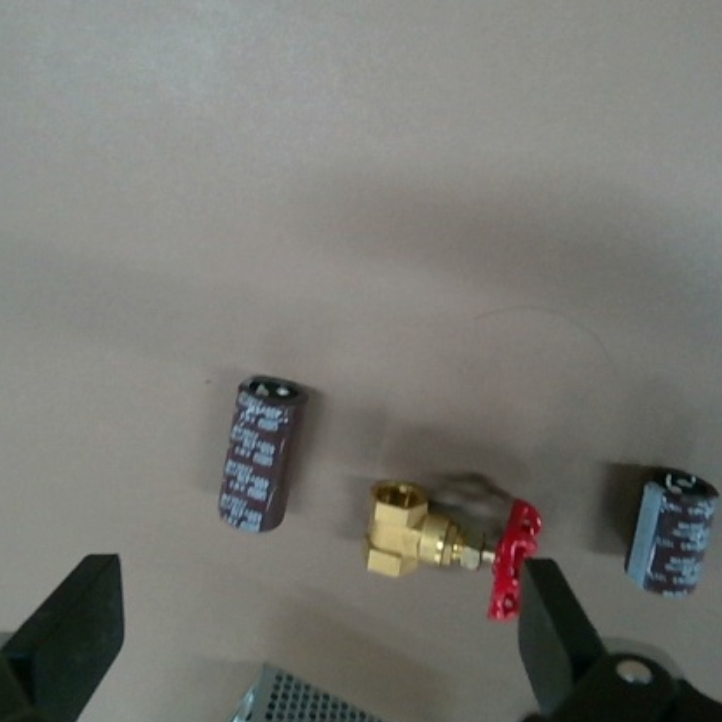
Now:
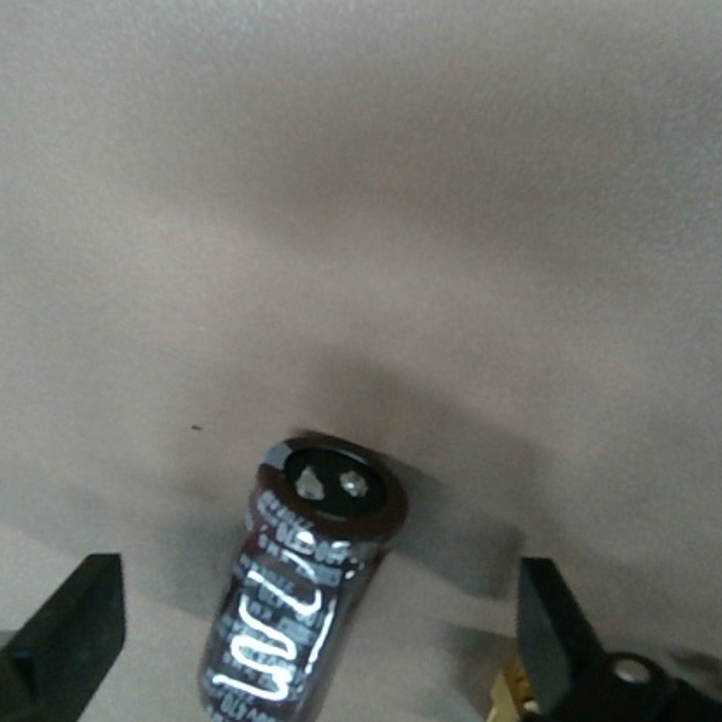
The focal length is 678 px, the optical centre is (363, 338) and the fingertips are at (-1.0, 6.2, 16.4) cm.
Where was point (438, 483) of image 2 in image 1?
[325, 393]
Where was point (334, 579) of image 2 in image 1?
[275, 426]
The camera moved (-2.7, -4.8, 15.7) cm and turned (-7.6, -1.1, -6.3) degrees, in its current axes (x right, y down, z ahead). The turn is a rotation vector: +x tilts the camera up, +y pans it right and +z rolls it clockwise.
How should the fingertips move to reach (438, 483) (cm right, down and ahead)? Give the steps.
Match in image 1: (325, 393)
Lens distortion: small
Corrected for the turn = (325, 393) rotated by (7.6, 1.1, 6.3) degrees = (337, 299)
Parallax in y = 299 − 483 = -184 px
Pixels from centre = 299 − 338 = -39 px
Depth = (focal length × move down − pixels from centre × move ahead) / parallax = (678 × (-4.8) − (-39) × 15.7) / (-184) = (-3254.4 − (-612.3)) / (-184) = -2642.1 / (-184) = 14.4 cm
Right of the camera = (x − centre x) × depth / focal length = (438 − 363) × 14.4 / 678 = 1.6 cm
Down from the camera = (y − centre y) × depth / focal length = (483 − 338) × 14.4 / 678 = 3.1 cm
From the fingertips = (right, down, depth) − fingertips = (1.6, 3.1, 14.4) − (-1.0, 6.2, 16.4) = (2.6, -3.1, -2.0) cm
Between the fingers? no
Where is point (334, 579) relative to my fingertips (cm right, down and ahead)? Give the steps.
Match in image 1: (275, 426)
Lens distortion: small
Corrected for the turn = (275, 426) rotated by (7.6, 1.1, 6.3) degrees = (285, 326)
Parallax in y = 326 − 579 = -253 px
Pixels from centre = 326 − 338 = -12 px
Depth = (focal length × move down − pixels from centre × move ahead) / parallax = (678 × (-4.8) − (-12) × 15.7) / (-253) = (-3254.4 − (-188.4)) / (-253) = -3066 / (-253) = 12.1 cm
Right of the camera = (x − centre x) × depth / focal length = (334 − 363) × 12.1 / 678 = -0.5 cm
Down from the camera = (y − centre y) × depth / focal length = (579 − 338) × 12.1 / 678 = 4.3 cm
From the fingertips = (right, down, depth) − fingertips = (-0.5, 4.3, 12.1) − (-1.0, 6.2, 16.4) = (0.5, -1.9, -4.3) cm
Between the fingers? no
